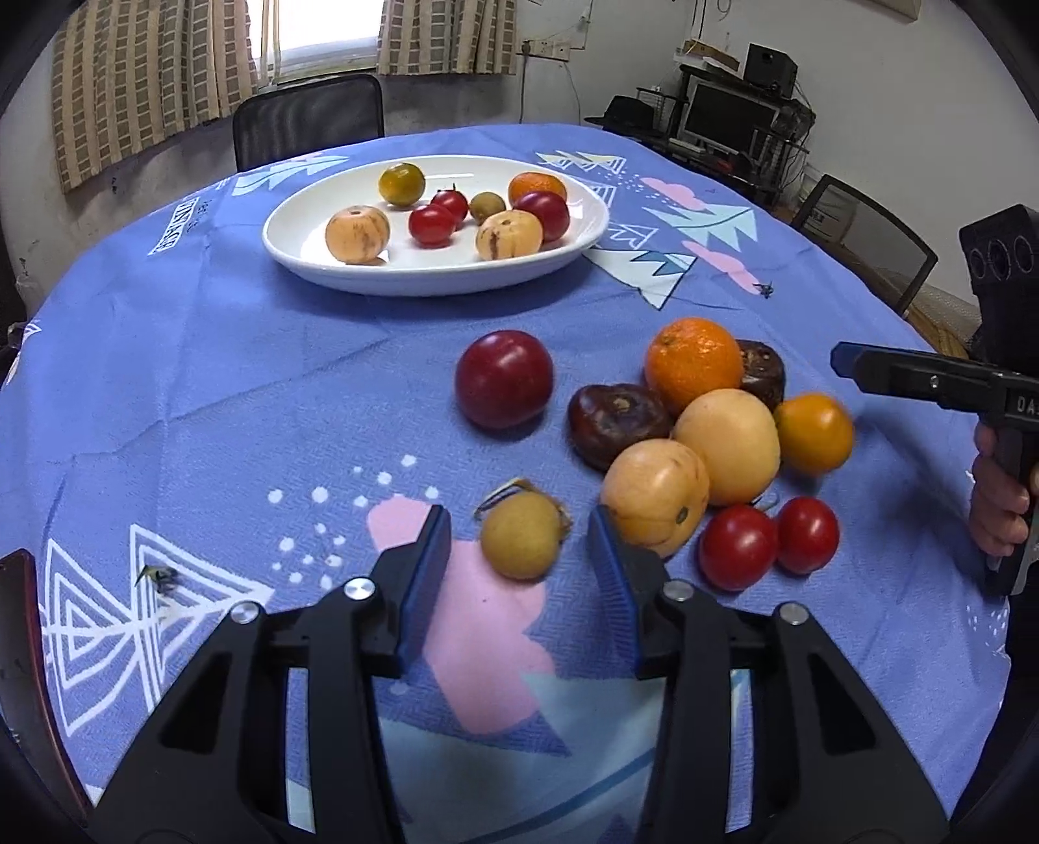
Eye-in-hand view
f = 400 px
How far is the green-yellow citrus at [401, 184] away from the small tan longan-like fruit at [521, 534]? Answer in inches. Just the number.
11.6
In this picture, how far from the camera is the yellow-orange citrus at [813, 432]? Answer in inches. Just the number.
5.4
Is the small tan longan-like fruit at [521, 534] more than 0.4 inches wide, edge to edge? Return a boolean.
True
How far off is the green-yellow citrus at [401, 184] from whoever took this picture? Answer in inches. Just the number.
11.0
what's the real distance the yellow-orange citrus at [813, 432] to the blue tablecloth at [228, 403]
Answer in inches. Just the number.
10.5
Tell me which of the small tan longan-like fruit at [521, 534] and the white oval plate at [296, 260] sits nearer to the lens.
small tan longan-like fruit
